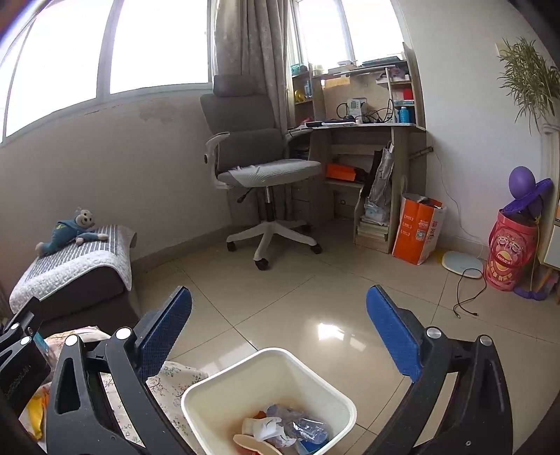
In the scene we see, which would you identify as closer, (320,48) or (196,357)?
(196,357)

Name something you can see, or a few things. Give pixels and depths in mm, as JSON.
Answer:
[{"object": "white trash bin", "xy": [224, 384], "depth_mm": 298}]

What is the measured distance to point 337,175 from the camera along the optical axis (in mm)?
1426

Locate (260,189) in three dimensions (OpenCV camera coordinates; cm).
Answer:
(-12.6, -25.8, 139.0)

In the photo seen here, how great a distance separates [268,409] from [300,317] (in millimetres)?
424

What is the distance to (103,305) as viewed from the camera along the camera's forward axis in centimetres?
49.8

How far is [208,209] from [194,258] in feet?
1.102

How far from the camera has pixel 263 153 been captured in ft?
4.132

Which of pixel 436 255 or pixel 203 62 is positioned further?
pixel 203 62

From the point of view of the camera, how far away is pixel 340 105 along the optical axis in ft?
4.278

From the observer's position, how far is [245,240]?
1.425m

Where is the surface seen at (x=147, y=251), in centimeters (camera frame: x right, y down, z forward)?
(-81.3, 13.7, 114.4)

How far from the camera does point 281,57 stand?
44.99 inches

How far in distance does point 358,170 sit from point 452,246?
2.580 ft

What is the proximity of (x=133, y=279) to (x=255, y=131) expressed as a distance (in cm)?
116.8

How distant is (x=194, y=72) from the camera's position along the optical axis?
106.7 centimetres

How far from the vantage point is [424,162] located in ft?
3.316

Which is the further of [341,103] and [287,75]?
[341,103]
